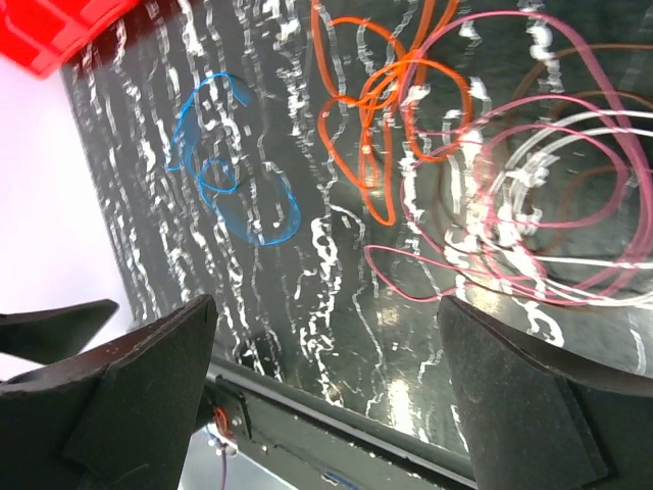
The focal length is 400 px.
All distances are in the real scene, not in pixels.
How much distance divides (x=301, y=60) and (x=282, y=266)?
0.20 meters

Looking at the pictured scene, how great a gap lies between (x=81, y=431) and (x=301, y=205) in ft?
1.02

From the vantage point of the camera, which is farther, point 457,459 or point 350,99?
point 457,459

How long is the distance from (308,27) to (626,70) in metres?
0.21

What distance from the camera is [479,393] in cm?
10.8

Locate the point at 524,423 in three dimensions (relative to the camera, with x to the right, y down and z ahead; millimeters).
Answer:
(41, 37, 83)

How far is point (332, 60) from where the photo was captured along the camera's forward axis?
0.989 ft

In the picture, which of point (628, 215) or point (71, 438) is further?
point (628, 215)

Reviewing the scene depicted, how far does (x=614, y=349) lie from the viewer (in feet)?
0.76

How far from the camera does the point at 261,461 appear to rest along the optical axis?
56.9 centimetres

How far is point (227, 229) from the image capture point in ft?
1.52

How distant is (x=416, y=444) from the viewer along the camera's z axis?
36.5cm

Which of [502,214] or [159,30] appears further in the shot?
[159,30]

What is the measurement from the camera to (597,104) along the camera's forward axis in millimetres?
203

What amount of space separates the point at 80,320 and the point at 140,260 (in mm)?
347

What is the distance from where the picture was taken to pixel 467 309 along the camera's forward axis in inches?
4.87

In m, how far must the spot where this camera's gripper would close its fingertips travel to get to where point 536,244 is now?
0.16

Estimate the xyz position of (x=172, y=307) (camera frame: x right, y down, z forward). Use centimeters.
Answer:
(-24.9, 9.2, 62.9)

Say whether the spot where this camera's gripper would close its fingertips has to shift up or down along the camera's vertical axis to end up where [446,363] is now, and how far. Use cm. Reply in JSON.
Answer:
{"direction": "down", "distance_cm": 7.1}

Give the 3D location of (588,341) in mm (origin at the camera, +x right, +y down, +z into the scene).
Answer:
(156, 56, 239)

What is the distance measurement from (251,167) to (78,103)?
443 mm

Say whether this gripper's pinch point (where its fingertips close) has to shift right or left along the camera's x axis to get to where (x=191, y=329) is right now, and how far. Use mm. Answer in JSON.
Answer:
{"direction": "left", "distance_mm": 41}

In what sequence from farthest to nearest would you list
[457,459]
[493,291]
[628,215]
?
1. [457,459]
2. [493,291]
3. [628,215]

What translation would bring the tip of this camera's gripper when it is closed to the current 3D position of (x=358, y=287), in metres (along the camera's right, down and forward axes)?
(0.026, 0.014, 0.202)

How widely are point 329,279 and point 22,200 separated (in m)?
0.61

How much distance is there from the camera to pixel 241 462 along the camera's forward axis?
0.62 m

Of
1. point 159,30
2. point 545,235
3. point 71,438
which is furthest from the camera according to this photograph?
point 159,30
